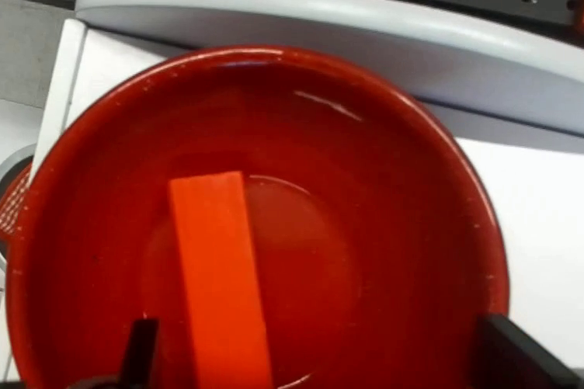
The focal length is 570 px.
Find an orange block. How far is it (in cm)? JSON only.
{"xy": [223, 294], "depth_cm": 21.5}
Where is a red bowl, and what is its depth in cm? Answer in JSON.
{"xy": [387, 230], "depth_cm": 20.5}
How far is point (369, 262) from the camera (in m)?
0.22
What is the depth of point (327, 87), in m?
0.18
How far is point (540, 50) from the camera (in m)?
0.17
